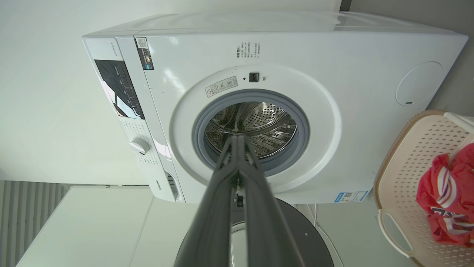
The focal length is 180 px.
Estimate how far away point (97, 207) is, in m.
1.552
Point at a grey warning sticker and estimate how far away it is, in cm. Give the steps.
Position in the image: (226, 83)
Edge pixels: (206, 92), (236, 80)
Span in pixels = √((236 − 206)² + (92 − 80)²) = 32 px
Real span ≈ 8.1 cm
Depth = focal length × real span ÷ span in pixels = 180 × 8.1 ÷ 32 = 45.6 cm
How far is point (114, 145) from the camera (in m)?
1.379
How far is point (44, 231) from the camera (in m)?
1.415
